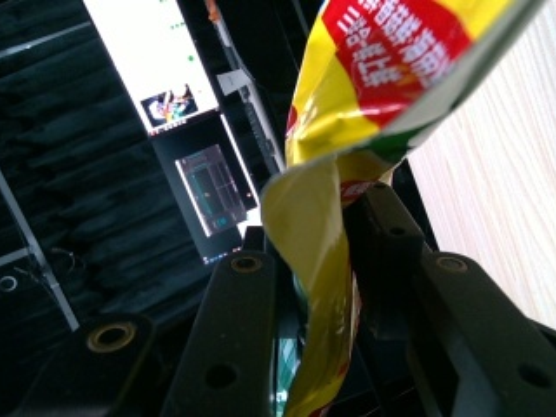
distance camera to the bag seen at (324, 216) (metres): 0.07
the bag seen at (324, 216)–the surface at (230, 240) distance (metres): 1.73
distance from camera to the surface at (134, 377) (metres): 0.05
